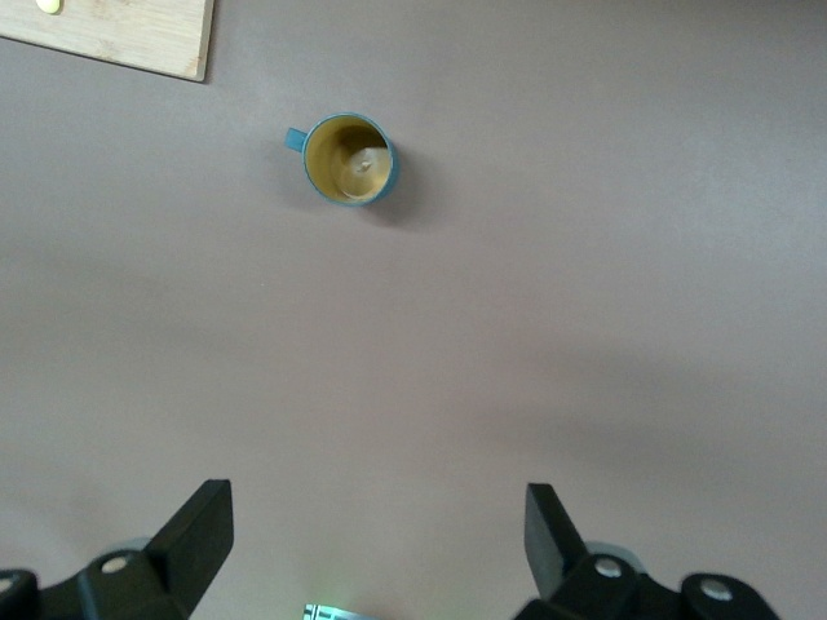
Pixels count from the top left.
- how far to the cup from gripper tips in each direction
A rough figure will do. Say it as you would aloud.
- Left: fifty-eight millimetres / up: one hundred eighty-three millimetres / forward: three hundred ninety-six millimetres.
